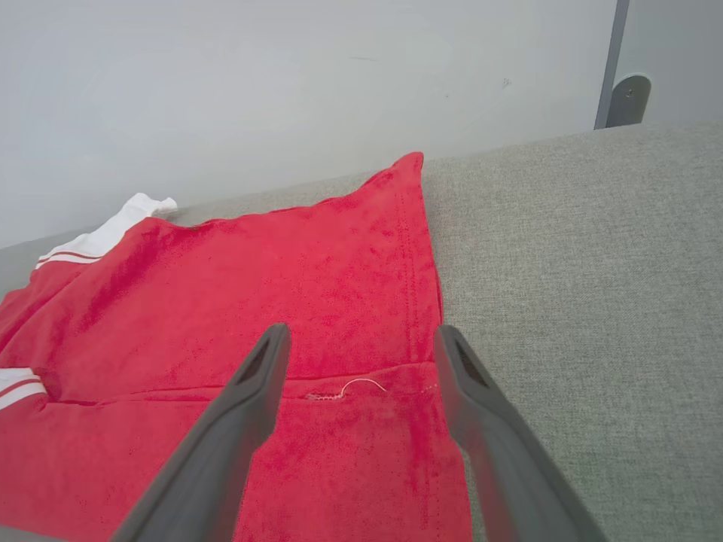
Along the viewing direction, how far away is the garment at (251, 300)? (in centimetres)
25.7 centimetres
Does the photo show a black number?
no
